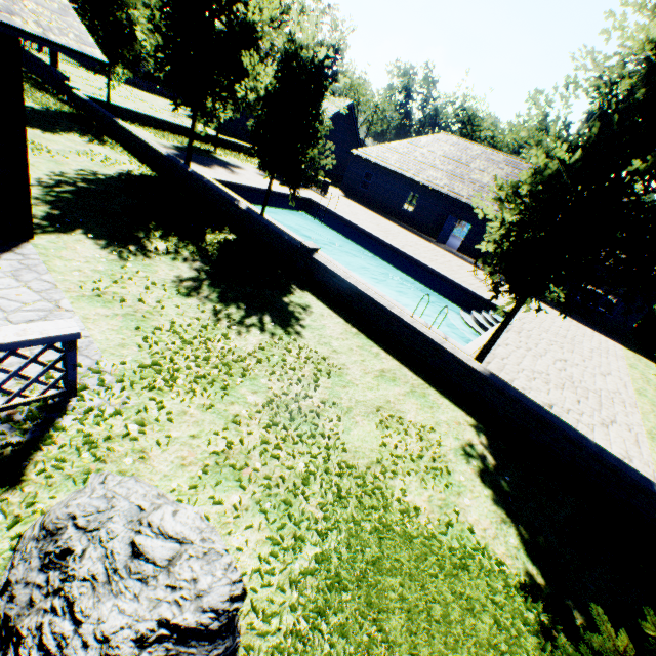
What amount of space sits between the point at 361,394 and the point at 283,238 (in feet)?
19.6

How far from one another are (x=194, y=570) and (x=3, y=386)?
2910 mm

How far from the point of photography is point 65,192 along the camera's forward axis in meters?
8.94

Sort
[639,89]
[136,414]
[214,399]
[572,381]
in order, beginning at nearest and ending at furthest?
[136,414] → [214,399] → [639,89] → [572,381]

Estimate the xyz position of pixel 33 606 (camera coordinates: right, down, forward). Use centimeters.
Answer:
(-203, 192, 226)

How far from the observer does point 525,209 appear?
655 cm

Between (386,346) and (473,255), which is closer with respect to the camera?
(386,346)

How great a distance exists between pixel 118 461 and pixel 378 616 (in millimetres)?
3182

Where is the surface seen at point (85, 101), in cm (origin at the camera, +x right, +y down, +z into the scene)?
(-1314, -1225, 1778)

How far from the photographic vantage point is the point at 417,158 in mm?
28547

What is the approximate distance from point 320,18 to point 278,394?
33.8 feet

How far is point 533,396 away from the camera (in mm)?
8953

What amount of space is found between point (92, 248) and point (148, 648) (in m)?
7.36

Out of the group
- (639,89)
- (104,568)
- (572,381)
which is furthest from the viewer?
(572,381)

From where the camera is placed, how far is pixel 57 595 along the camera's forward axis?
2.29 m

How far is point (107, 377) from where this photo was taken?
4.49m

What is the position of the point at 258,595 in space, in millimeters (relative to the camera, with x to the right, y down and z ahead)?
(-654, 2523, 3100)

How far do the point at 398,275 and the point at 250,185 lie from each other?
32.2 ft

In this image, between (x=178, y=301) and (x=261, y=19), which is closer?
(x=178, y=301)

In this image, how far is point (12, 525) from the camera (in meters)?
2.85

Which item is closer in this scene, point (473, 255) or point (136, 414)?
point (136, 414)

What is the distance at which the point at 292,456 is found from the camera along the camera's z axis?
177 inches

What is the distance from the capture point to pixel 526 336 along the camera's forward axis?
1345 cm
